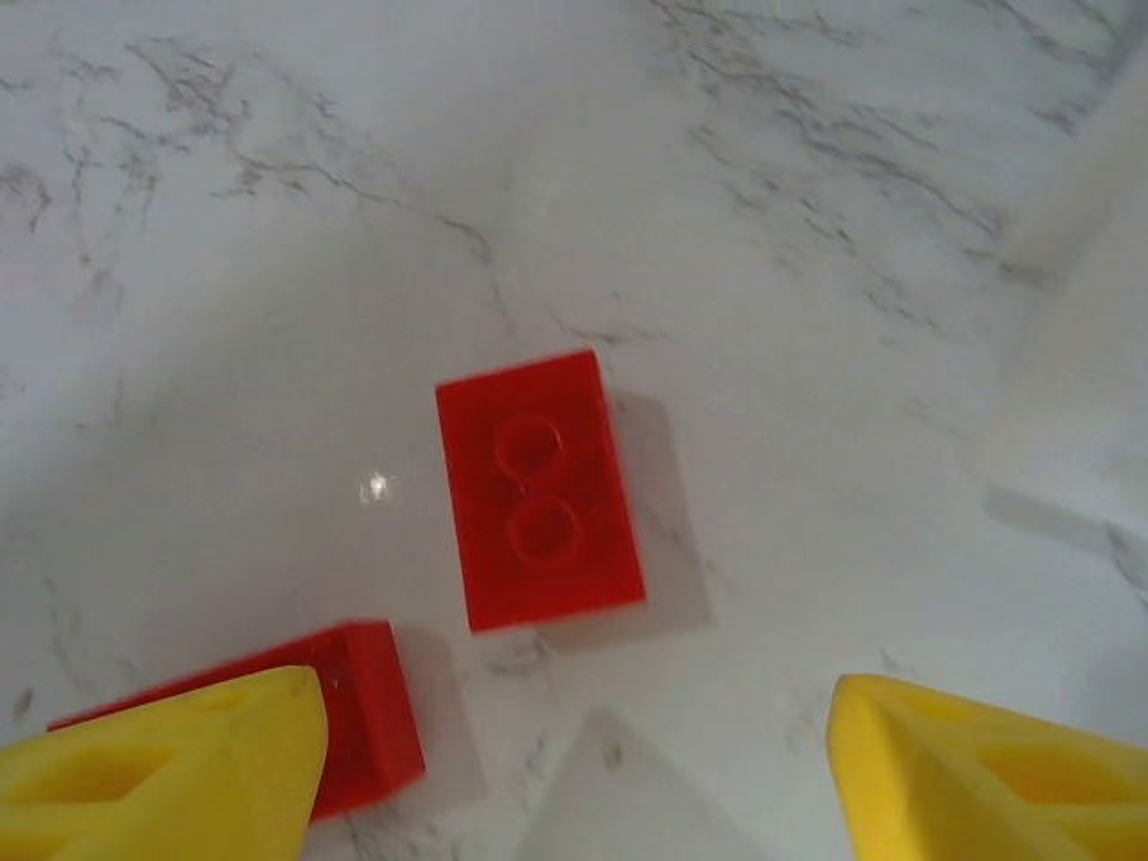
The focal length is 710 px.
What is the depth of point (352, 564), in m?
0.156
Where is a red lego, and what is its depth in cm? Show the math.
Location: (547, 551)
Opposite edges: (509, 371), (559, 617)
Apparent size = √((559 - 509)² + (617 - 371)²) = 251 px
Physical size ≈ 4.6 cm
Distance from the camera = focal length · physical size / apparent size = 710 · 4.6 / 251 = 13.0 cm
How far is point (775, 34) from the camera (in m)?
0.169
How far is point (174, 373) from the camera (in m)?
0.174
